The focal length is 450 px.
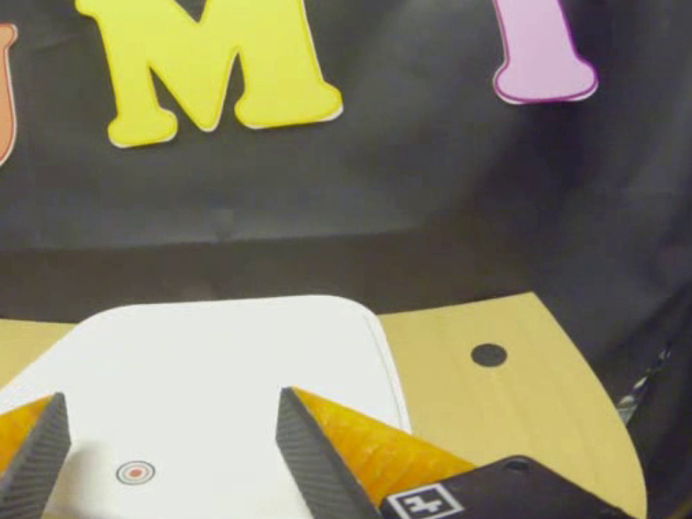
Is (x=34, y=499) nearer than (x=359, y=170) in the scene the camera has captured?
Yes

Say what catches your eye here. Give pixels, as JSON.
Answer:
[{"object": "bin", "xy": [195, 473]}]

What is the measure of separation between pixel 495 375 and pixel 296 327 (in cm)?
45.0

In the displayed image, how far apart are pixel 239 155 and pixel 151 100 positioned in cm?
15.9

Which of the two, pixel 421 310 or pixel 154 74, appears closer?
pixel 154 74

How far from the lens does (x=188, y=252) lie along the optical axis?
2.138 ft

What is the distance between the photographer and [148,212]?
0.619m

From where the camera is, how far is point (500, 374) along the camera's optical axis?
1.937 feet

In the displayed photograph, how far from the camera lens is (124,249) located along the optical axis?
646 mm

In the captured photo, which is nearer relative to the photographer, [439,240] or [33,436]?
[33,436]

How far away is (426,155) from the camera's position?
0.582 metres

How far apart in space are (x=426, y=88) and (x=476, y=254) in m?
0.285

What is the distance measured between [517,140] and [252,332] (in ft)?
1.629

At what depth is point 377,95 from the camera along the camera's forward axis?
546mm

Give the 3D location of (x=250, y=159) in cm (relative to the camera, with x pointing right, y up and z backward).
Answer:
(-13.1, 15.9, -58.7)

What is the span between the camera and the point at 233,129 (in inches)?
22.29

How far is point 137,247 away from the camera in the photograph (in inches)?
25.35

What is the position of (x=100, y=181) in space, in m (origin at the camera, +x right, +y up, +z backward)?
(-0.377, 0.138, -0.592)
